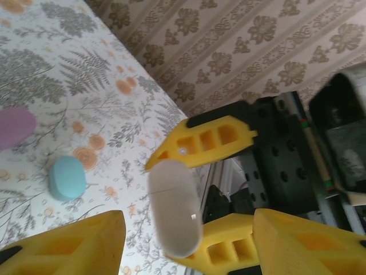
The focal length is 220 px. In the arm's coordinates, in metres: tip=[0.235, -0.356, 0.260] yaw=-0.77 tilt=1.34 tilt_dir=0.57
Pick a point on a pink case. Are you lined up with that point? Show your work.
Pink case: at (14, 127)
Going straight down, the gripper lands at: (189, 219)
Gap right in the image ≈ -0.088 m
Gap up in the image ≈ 0.158 m
Image right, in the arm's axes = (cos(yaw), sin(yaw)) = (cos(-0.77), sin(-0.77)) = (0.718, -0.696)
Image up, in the arm's axes = (-sin(yaw), cos(yaw)) = (0.696, 0.718)
Move = gap right · image right + gap up · image up = -0.088 · (0.718, -0.696) + 0.158 · (0.696, 0.718) = (0.047, 0.175) m
Goal = tip + move = (0.235, -0.356) + (0.047, 0.175) = (0.282, -0.181) m
Length of the move = √(0.047² + 0.175²) = 0.181 m
Lined up (within 0.02 m)? 0.181 ≥ 0.02, so no
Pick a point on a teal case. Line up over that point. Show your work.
Teal case: at (67, 177)
Going straight down, the gripper lands at: (189, 219)
Gap right in the image ≈ -0.007 m
Gap up in the image ≈ 0.128 m
Image right, in the arm's axes = (cos(yaw), sin(yaw)) = (cos(-0.77), sin(-0.77)) = (0.718, -0.696)
Image up, in the arm's axes = (-sin(yaw), cos(yaw)) = (0.696, 0.718)
Move = gap right · image right + gap up · image up = -0.007 · (0.718, -0.696) + 0.128 · (0.696, 0.718) = (0.084, 0.097) m
Goal = tip + move = (0.235, -0.356) + (0.084, 0.097) = (0.319, -0.259) m
Length of the move = √(0.084² + 0.097²) = 0.128 m
Lined up already (within 0.02 m)? 0.128 ≥ 0.02, so no
